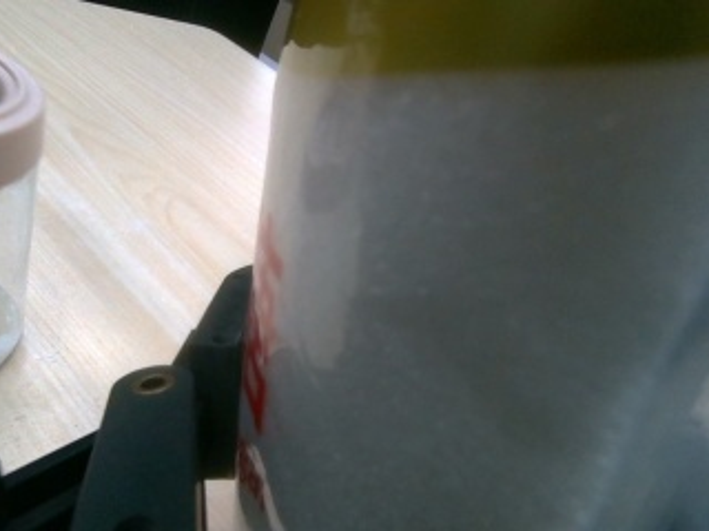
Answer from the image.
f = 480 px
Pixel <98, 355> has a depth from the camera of 18 centimeters.
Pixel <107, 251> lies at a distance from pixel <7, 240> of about 10 centimeters.
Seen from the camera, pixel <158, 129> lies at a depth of 35 centimeters.
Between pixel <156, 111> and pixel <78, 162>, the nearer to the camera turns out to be pixel <78, 162>.
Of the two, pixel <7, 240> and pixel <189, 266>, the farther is pixel <189, 266>.
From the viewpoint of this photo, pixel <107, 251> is 23 centimeters away.
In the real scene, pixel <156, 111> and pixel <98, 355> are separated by 25 centimeters, point to point.
